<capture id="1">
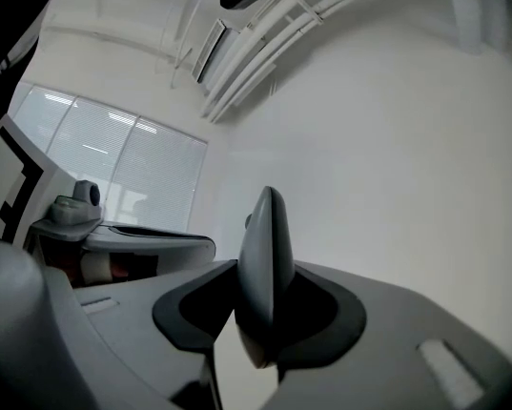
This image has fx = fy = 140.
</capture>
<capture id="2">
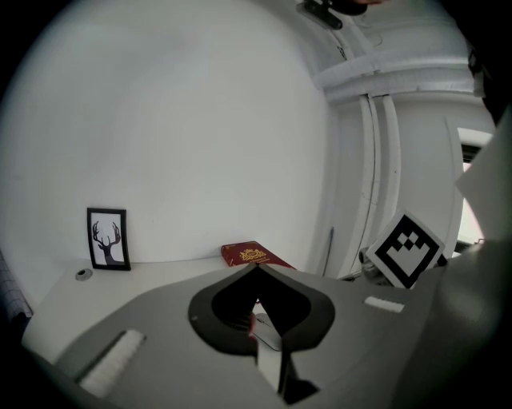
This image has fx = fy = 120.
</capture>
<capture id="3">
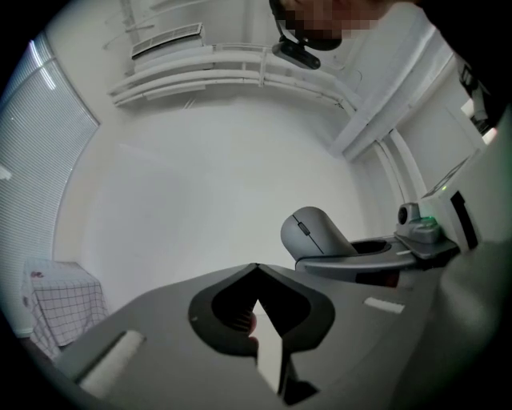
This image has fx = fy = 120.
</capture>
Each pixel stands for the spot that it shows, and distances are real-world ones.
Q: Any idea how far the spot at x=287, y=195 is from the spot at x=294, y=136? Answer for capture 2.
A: Straight line: 36.2 centimetres.
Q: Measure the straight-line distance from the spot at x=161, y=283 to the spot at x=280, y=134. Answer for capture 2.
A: About 82.2 centimetres apart.
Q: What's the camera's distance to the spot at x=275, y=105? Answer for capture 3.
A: Approximately 127.4 centimetres.
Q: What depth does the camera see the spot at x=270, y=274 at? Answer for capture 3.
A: Somewhere near 8.6 centimetres.
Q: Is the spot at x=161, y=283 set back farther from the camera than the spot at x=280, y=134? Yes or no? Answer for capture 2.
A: no
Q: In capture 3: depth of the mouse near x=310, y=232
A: Looks like 11.9 centimetres.
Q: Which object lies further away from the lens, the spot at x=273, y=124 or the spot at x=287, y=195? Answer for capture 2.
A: The spot at x=287, y=195.
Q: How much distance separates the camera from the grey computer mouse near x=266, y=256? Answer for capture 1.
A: Close to 7.9 centimetres.
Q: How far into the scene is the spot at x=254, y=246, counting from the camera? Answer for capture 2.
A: I'd estimate 54.8 centimetres.
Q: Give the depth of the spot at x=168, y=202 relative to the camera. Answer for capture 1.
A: Estimated at 184.2 centimetres.
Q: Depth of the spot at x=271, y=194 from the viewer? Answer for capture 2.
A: Depth: 62.4 centimetres.
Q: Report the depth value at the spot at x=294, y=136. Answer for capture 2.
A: Looks like 65.1 centimetres.
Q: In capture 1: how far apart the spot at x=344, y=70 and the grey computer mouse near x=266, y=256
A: It comes to 129.8 centimetres.
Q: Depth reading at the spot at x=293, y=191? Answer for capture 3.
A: Around 90.0 centimetres.
